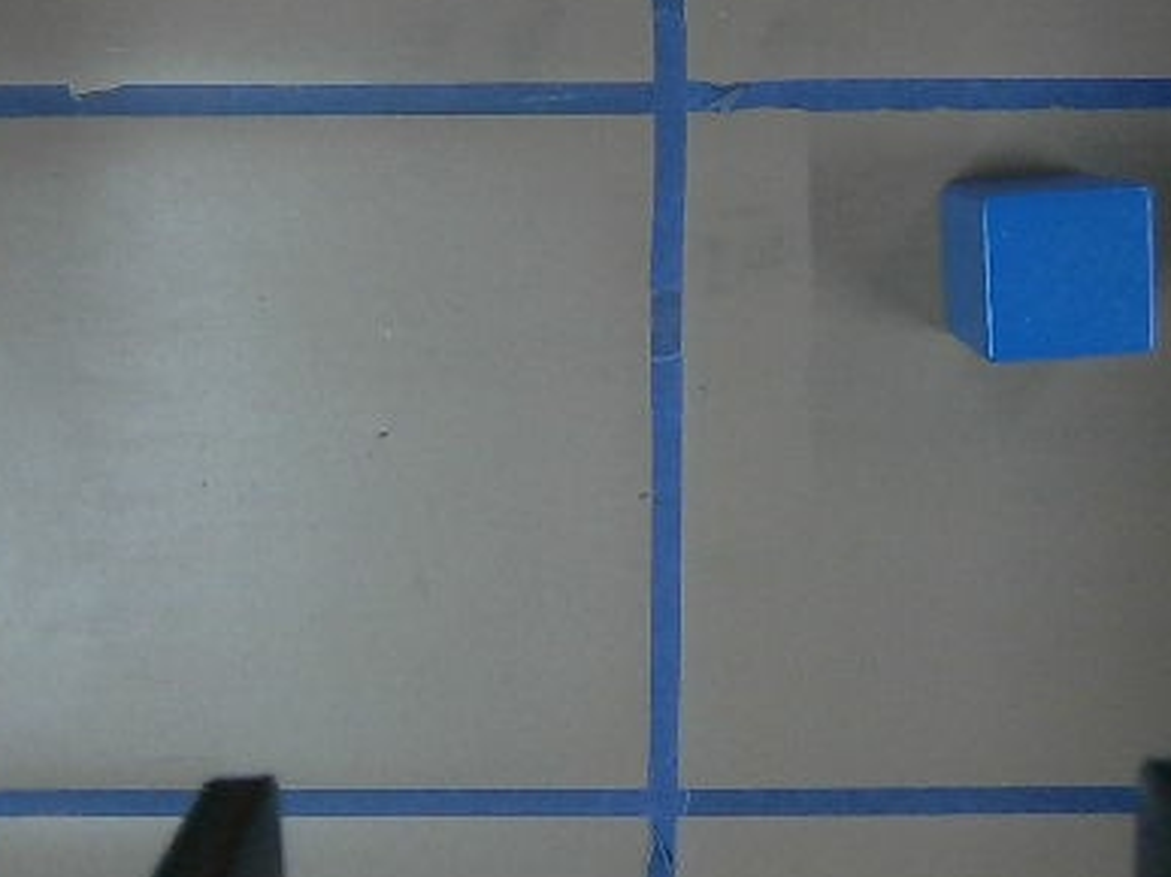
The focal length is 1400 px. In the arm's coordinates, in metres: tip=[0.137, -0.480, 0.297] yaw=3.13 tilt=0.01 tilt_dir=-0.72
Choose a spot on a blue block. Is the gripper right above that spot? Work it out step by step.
Blue block: at (1051, 255)
Where the gripper would land: (646, 393)
Error right in the image ≈ 0.116 m
Error up in the image ≈ 0.046 m
Image right, in the arm's axes = (cos(yaw), sin(yaw)) = (cos(3.13), sin(3.13)) = (-1.000, 0.012)
Image up, in the arm's axes = (-sin(yaw), cos(yaw)) = (-0.012, -1.000)
Move = error right · image right + error up · image up = 0.116 · (-1.000, 0.012) + 0.046 · (-0.012, -1.000) = (-0.117, -0.045) m
Target = tip + move = (0.137, -0.480) + (-0.117, -0.045) = (0.020, -0.525) m
Distance to move = √((-0.117)² + (-0.045)²) = 0.125 m
Lined up (within 0.02 m)? 0.125 ≥ 0.02, so no
